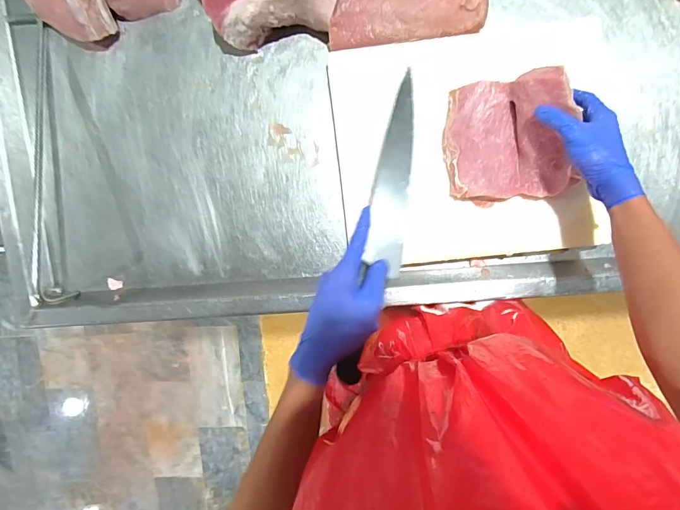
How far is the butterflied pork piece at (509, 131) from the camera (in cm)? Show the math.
Opposite edges: (536, 68), (536, 199)
True size ≈ 16.9 cm
Size in pixels = 199 - 68 = 131 px
Focal length ≈ 400 px
Distance from the camera = focal length · true size / size in pixels = 400 · 16.9 / 131 = 51.6 cm
